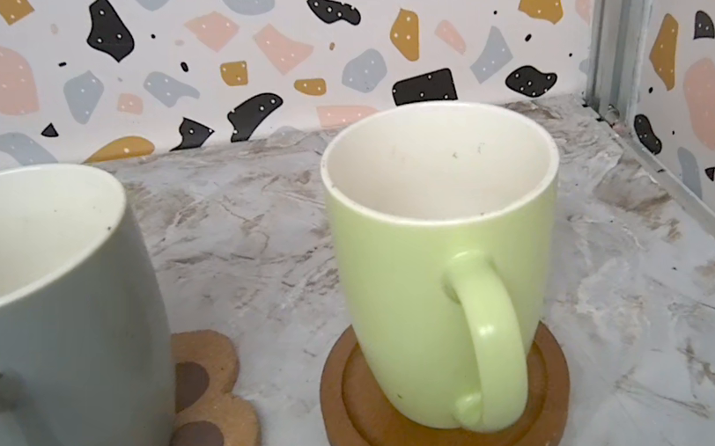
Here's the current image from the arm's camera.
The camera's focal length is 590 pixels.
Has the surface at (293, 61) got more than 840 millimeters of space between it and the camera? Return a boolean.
False
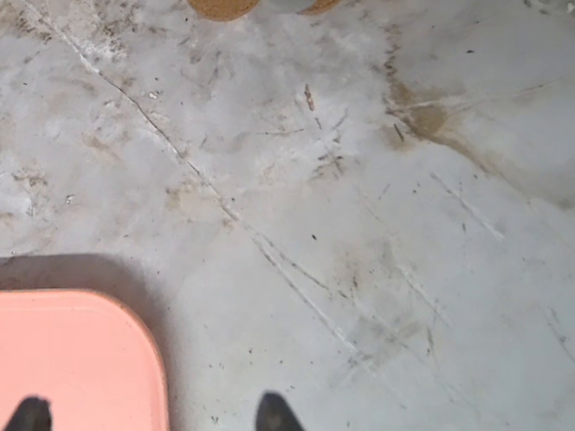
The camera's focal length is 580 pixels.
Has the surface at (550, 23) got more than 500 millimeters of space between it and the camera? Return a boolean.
False
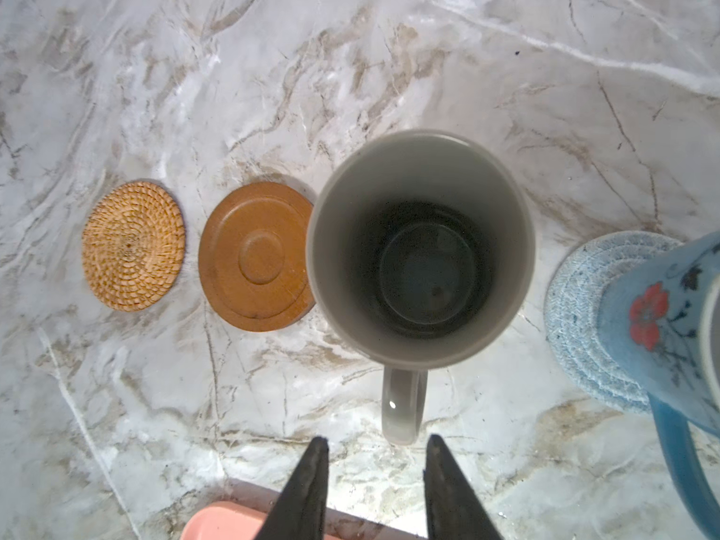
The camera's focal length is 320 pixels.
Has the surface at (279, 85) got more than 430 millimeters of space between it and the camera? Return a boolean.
False
